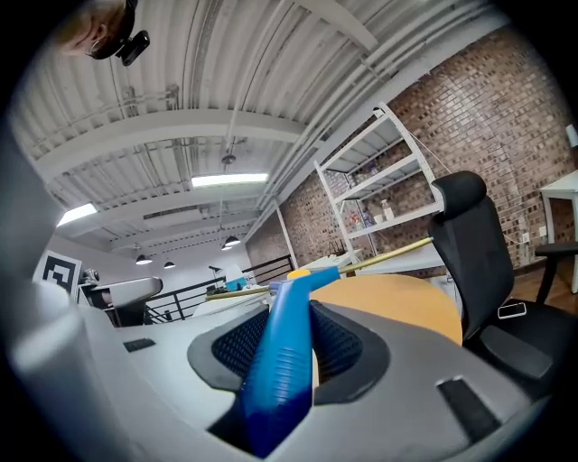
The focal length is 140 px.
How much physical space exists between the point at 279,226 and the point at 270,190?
1.213m

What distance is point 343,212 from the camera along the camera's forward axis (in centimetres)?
221.4

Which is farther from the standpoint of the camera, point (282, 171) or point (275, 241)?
point (275, 241)

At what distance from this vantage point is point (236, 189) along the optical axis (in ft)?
10.640

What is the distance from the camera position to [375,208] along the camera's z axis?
5.652 ft

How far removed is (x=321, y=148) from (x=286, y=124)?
811 mm

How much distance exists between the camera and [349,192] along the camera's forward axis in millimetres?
1318

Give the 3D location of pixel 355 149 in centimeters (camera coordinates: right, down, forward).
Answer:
(71.9, -91.9, 128.5)

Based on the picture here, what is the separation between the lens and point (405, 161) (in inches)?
32.07

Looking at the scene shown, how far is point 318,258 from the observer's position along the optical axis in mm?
3058

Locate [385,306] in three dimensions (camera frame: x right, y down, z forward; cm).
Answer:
(40.0, 31.3, 46.5)

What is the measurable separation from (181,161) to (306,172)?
7.938 ft

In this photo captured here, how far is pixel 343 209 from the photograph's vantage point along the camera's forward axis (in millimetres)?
2201

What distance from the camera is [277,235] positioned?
14.749 feet

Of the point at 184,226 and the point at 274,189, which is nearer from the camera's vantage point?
the point at 274,189

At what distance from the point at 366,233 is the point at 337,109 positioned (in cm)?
168.7
